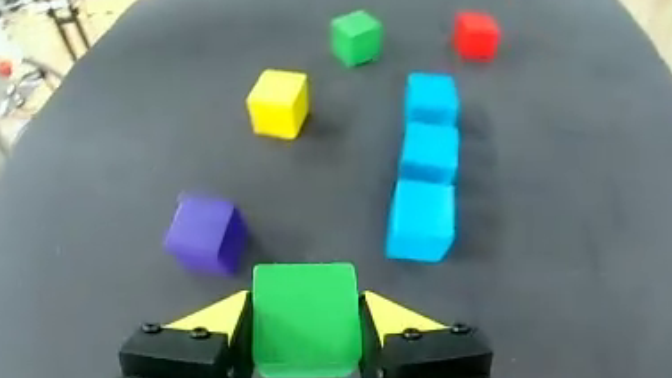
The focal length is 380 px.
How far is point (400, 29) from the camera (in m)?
0.330
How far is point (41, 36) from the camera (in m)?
2.042
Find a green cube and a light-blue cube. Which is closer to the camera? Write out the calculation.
Green cube: pixel (357, 31), depth: about 27.8 cm
Light-blue cube: pixel (421, 225), depth: about 17.3 cm
Compare the depths: 17.3 < 27.8
Closer: light-blue cube
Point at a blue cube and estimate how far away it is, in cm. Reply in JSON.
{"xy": [434, 97], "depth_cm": 22.8}
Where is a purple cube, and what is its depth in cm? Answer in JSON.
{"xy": [207, 234], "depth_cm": 17.5}
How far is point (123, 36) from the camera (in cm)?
36.0
